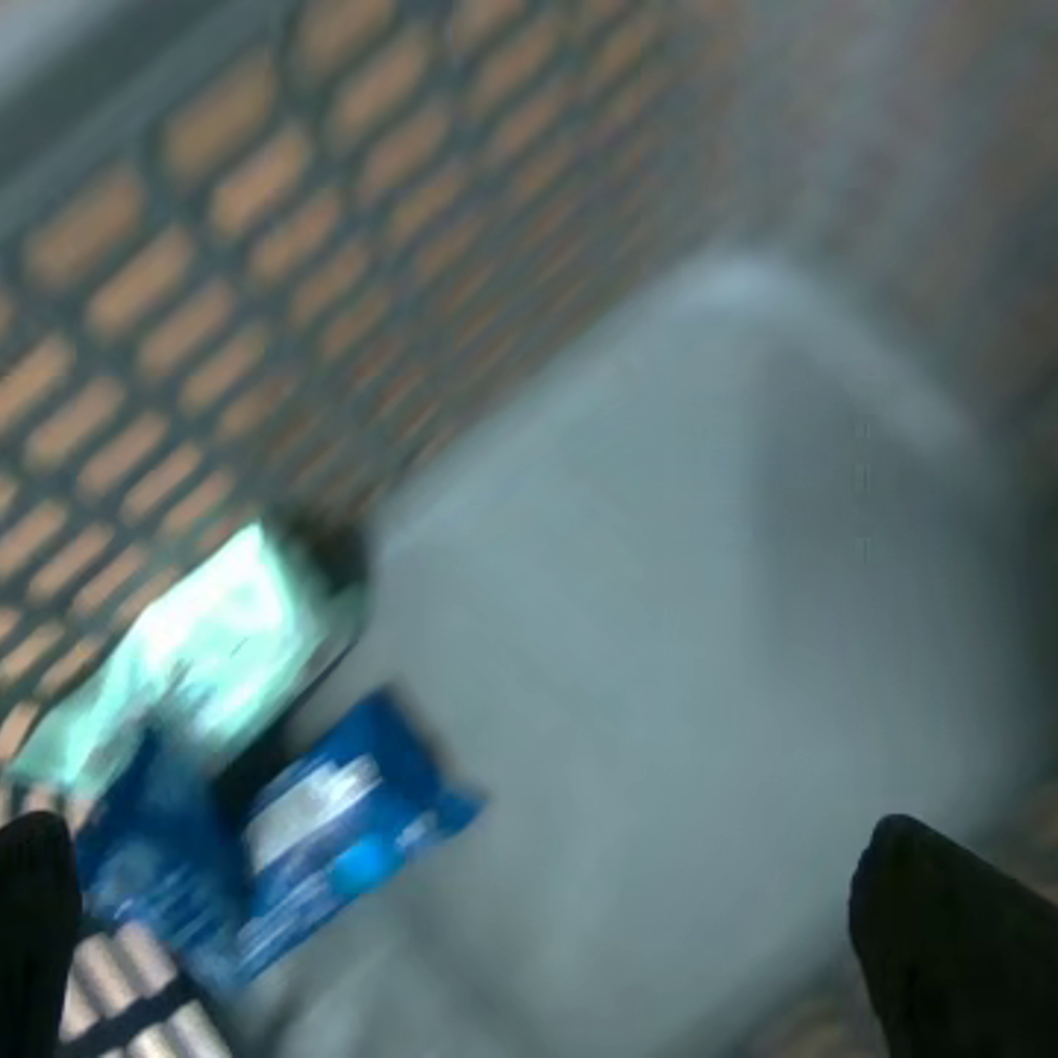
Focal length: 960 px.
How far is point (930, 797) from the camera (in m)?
0.323
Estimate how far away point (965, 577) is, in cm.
33.8
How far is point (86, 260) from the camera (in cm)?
19.9
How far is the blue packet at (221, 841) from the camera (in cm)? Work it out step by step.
Real size ≈ 11.7 cm
Edges: (114, 918), (398, 714)
Size in the image = √((398 − 114)² + (918 − 714)²) = 350 px
Depth = focal length × real size ÷ size in the image = 960 × 11.7 ÷ 350 = 32.1 cm
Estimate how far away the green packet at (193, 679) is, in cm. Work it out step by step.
Real size ≈ 11.1 cm
Edges: (78, 795), (313, 560)
Size in the image = √((313 − 78)² + (795 − 560)²) = 332 px
Depth = focal length × real size ÷ size in the image = 960 × 11.1 ÷ 332 = 32.1 cm
